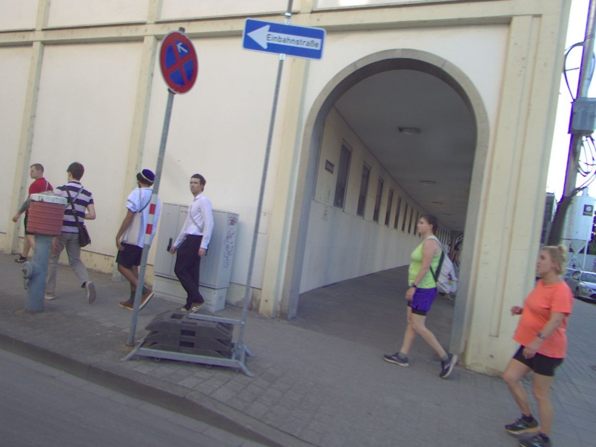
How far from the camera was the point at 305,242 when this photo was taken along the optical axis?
6373 mm

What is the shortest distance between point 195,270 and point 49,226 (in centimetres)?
186

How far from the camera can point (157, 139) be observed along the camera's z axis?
700 centimetres

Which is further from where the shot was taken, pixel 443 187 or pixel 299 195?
pixel 443 187

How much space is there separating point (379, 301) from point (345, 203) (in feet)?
9.05

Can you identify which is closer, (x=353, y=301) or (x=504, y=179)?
(x=504, y=179)

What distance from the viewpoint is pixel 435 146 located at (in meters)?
11.2

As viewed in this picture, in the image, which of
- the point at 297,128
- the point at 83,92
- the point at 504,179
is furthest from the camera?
the point at 83,92

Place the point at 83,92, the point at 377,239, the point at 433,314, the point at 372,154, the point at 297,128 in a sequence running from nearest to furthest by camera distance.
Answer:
the point at 433,314 → the point at 297,128 → the point at 83,92 → the point at 372,154 → the point at 377,239

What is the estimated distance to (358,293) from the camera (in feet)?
31.9

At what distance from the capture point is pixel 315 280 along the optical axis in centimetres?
922

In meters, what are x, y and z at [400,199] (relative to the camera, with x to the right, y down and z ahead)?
(4.88, -1.09, 20.67)

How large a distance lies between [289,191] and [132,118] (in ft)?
10.6

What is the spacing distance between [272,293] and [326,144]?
3.76 m

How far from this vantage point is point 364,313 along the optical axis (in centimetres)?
762

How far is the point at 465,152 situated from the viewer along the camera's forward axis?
11463 millimetres

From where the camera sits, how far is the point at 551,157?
514 centimetres

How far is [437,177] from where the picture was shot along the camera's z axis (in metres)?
15.9

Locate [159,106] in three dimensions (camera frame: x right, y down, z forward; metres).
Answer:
(-2.37, -1.92, 7.03)

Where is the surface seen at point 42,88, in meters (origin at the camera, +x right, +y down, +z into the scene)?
(-5.01, -2.55, 7.90)

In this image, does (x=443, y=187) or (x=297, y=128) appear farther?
(x=443, y=187)

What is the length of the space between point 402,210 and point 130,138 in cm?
1635

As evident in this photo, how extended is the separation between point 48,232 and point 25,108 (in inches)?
182
